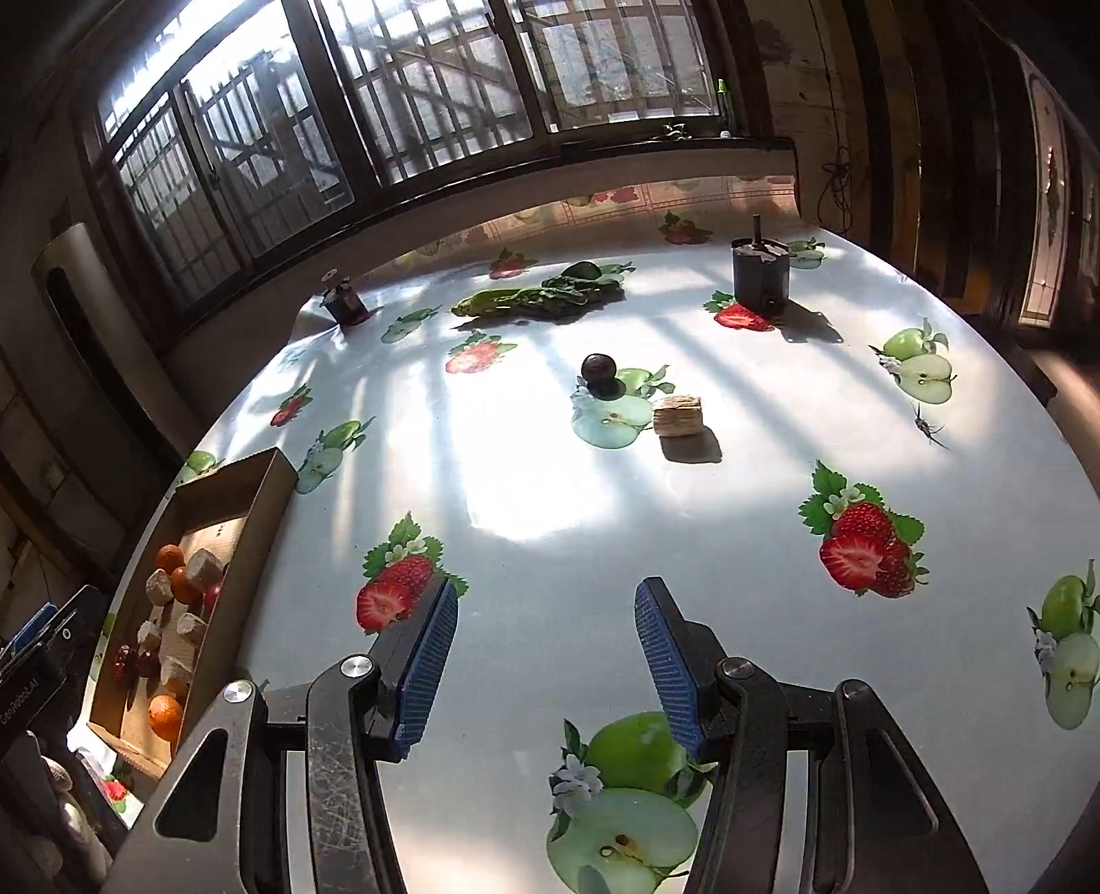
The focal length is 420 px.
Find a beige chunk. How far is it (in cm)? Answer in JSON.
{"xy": [678, 417], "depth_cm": 24.1}
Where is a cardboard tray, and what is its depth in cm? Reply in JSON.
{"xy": [231, 510], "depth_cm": 33.7}
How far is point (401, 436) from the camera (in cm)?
33.6
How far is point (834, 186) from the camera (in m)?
0.85
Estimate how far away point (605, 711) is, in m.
0.16
